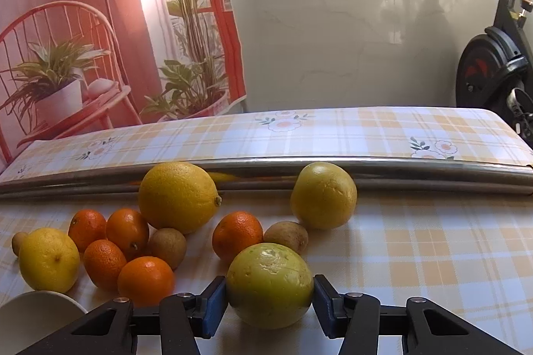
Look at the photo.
1. Which side edge of the image does the kiwi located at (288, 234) manage to be nearer to than the lemon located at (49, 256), right or left?
right
2. If a vertical crop line were drawn between the lemon and the yellow-green round fruit located at (269, 279), which side, left or right, should you keep to retain the yellow-green round fruit located at (269, 279)?
right
3. With a depth crop keeping only points farther than some threshold, which of the yellow-green round fruit located at (269, 279) or the kiwi could be kept while the other is removed?
the kiwi
4. If the gripper traveled in a straight line from the camera to each object, which trip would be shorter, the yellow-green round fruit located at (269, 279) or the kiwi?
the yellow-green round fruit
